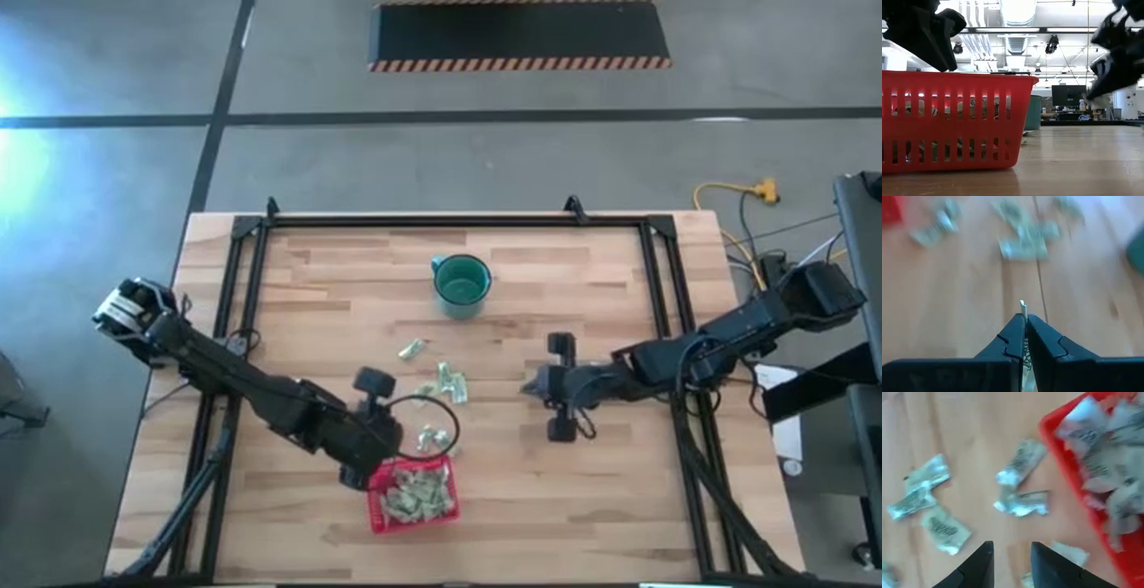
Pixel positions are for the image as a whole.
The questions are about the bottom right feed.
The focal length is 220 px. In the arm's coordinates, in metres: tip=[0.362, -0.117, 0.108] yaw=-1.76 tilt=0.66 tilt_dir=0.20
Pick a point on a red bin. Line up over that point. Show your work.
Red bin: at (1110, 491)
Where the gripper would land: (1035, 559)
Error right in the image ~ 0.064 m
Error up in the image ~ 0.048 m
Image right, in the arm's axes = (cos(yaw), sin(yaw)) = (cos(-1.76), sin(-1.76)) = (-0.188, -0.982)
Image up, in the arm's axes = (-sin(yaw), cos(yaw)) = (0.982, -0.188)
Move = error right * image right + error up * image up = 0.064 * (-0.188, -0.982) + 0.048 * (0.982, -0.188) = (0.035, -0.072) m
Target = tip + move = (0.362, -0.117) + (0.035, -0.072) = (0.397, -0.189) m
Distance to move = sqrt(0.035**2 + (-0.072)**2) = 0.080 m
Lined up before the move (within 0.02 m)? 0.080 >= 0.02, so no
